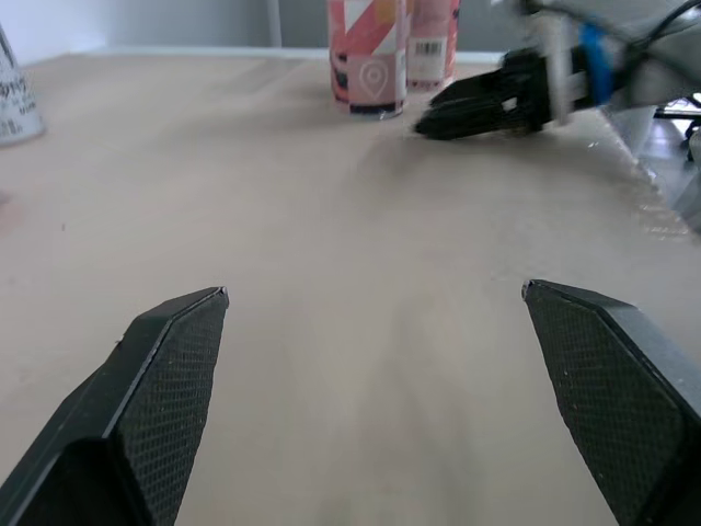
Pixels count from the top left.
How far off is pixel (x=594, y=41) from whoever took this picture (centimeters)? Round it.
Roughly 29 cm.

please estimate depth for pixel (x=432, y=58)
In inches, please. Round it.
Looks like 18 in.

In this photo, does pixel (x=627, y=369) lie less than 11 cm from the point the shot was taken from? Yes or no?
Yes

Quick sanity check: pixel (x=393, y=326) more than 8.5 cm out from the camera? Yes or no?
Yes

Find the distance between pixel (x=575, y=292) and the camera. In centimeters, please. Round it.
I'd say 9 cm.

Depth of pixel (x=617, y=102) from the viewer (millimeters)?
Its depth is about 314 mm.

